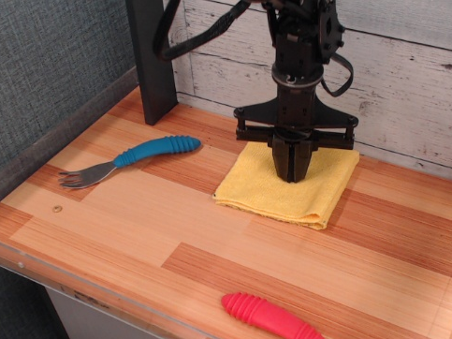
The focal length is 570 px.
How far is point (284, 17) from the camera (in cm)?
42.7
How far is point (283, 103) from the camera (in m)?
0.450
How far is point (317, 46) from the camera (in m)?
0.415
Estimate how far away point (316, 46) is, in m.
0.414
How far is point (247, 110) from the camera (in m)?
0.477
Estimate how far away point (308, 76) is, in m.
0.424
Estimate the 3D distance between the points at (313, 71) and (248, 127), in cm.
8.6
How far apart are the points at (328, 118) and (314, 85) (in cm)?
4.6
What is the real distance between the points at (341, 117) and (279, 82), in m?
0.069
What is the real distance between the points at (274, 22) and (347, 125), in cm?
10.4
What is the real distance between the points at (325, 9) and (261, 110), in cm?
11.7
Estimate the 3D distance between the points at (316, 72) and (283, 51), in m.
0.034
